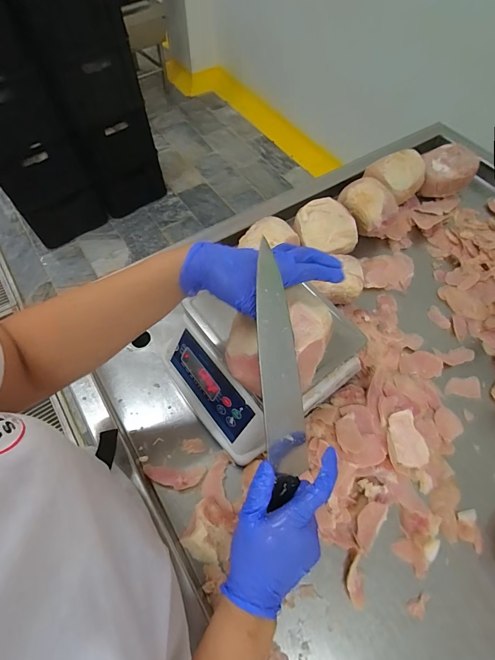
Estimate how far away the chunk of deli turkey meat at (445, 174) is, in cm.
79.9
